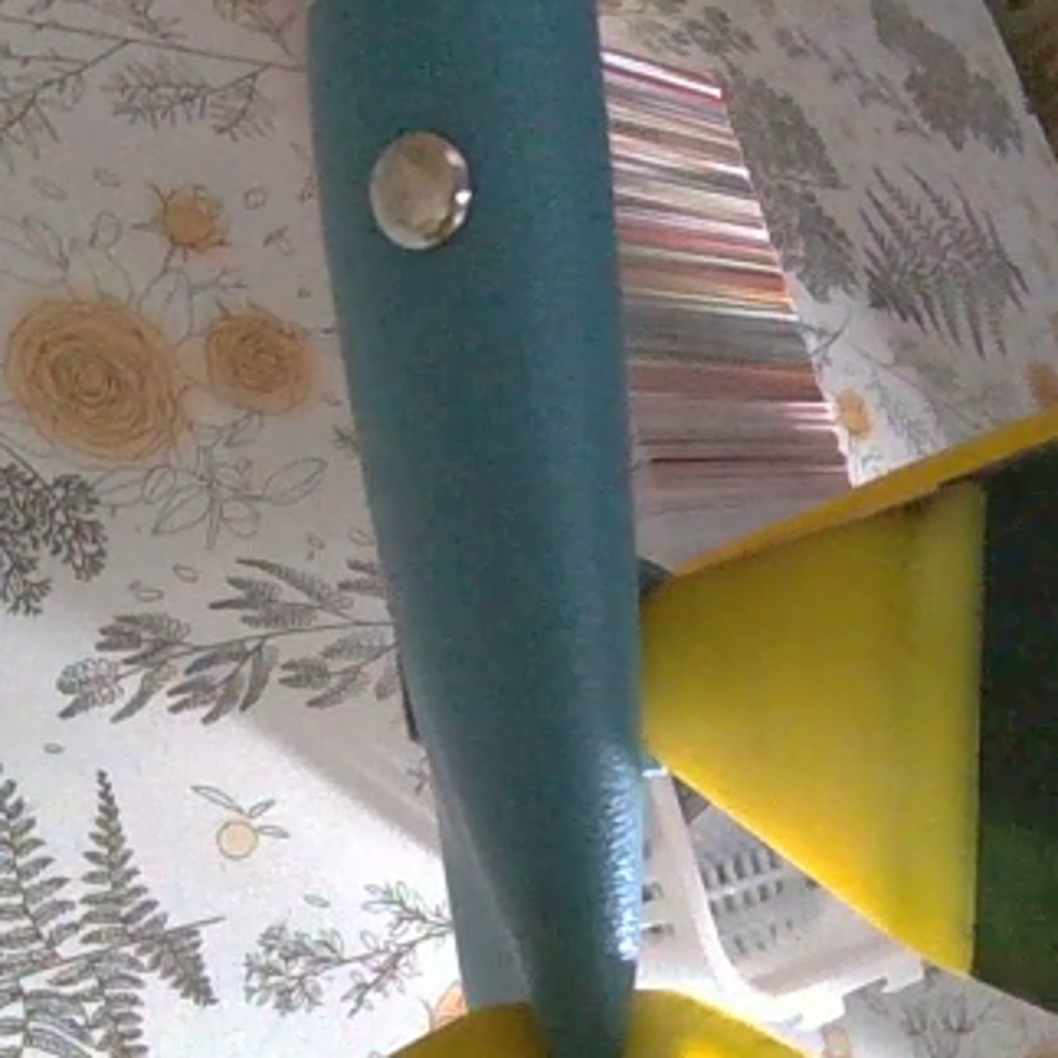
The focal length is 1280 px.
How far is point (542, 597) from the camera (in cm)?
7.5
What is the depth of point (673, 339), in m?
0.321
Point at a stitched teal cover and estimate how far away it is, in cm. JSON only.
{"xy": [453, 8], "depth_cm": 7.1}
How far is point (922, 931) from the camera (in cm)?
9.3
